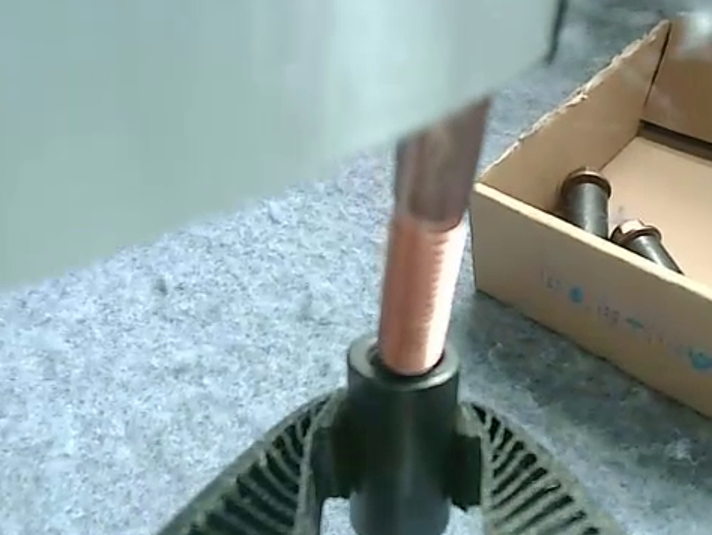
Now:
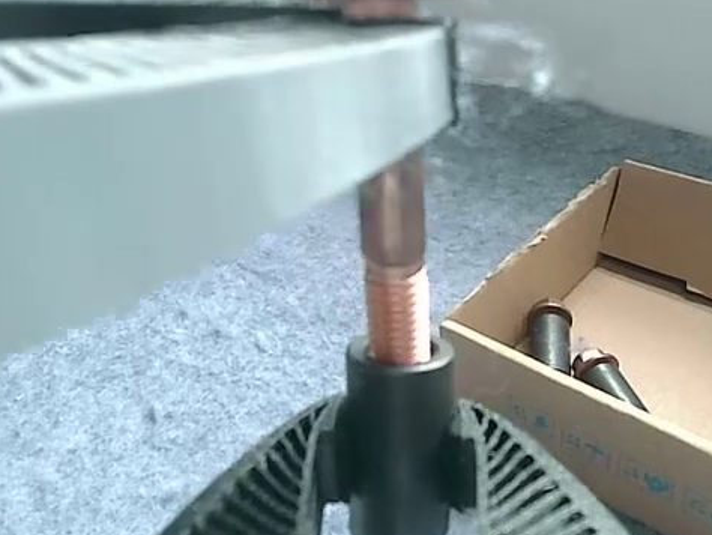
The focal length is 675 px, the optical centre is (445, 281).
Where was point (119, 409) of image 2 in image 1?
[128, 280]
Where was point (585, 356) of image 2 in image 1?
[624, 228]
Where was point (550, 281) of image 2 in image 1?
[588, 149]
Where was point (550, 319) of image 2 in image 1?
[587, 189]
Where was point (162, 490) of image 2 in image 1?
[175, 361]
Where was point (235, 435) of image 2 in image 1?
[248, 307]
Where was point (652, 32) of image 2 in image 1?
out of view
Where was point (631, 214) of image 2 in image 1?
[681, 74]
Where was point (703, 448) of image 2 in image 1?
out of view
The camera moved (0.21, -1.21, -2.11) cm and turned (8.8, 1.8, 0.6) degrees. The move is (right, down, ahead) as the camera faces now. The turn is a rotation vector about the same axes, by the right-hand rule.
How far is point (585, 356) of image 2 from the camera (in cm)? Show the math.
In image 1: (624, 228)
Lens distortion: small
Corrected for the turn = (624, 228) rotated by (-8.8, -1.8, -0.6) degrees = (601, 330)
Shift in y = 330 - 356 = -26 px
Pixels from centre = 330 - 281 = 49 px
Depth = (focal length * move down - pixels from centre * move ahead) / shift = (675 * (-1.21) - 49 * (-2.11)) / (-26) = (-816.75 - (-103.39)) / (-26) = -713.36 / (-26) = 27.4 cm
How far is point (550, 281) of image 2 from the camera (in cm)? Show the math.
In image 1: (588, 149)
Lens distortion: small
Corrected for the turn = (588, 149) rotated by (-8.8, -1.8, -0.6) degrees = (563, 253)
Shift in y = 253 - 281 = -28 px
Pixels from centre = 253 - 281 = -28 px
Depth = (focal length * move down - pixels from centre * move ahead) / shift = (675 * (-1.21) - (-28) * (-2.11)) / (-28) = (-816.75 - 59.08) / (-28) = -875.83 / (-28) = 31.3 cm
